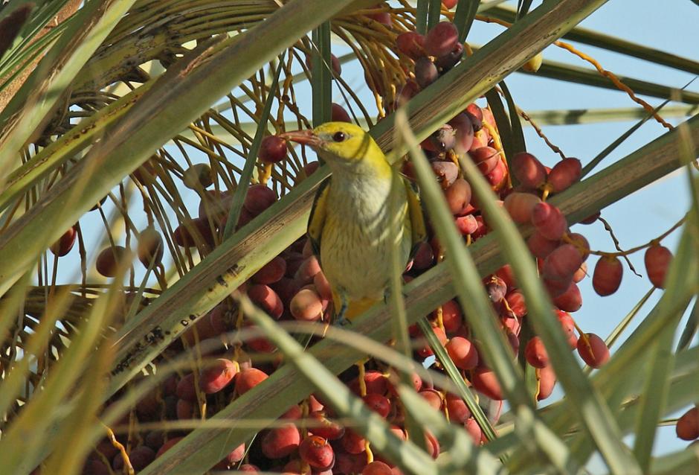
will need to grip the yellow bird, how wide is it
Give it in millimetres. 69 millimeters.
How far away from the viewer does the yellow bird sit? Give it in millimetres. 1005 millimeters.
